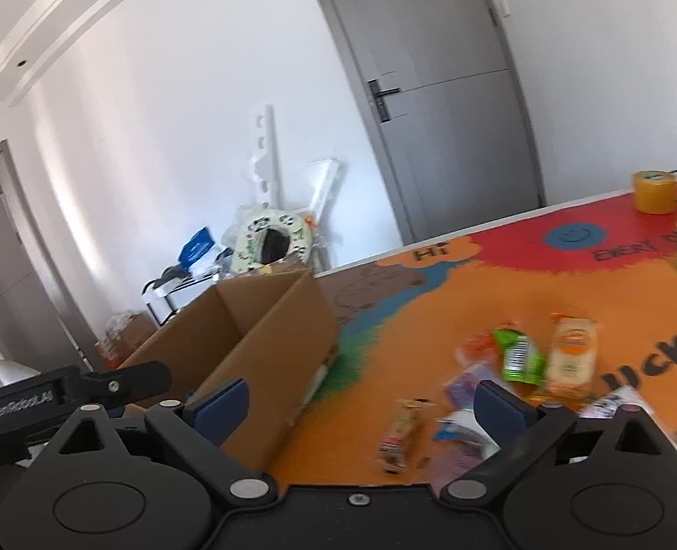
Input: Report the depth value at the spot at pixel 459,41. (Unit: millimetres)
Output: 1557 millimetres
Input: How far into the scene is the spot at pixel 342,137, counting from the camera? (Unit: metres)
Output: 1.831 metres
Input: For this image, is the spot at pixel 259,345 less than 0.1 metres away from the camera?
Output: No
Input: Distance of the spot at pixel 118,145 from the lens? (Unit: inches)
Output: 75.8 inches
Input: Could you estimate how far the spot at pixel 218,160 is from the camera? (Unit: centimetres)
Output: 193.0 centimetres
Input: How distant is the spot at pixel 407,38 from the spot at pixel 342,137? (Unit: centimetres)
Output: 63.5 centimetres
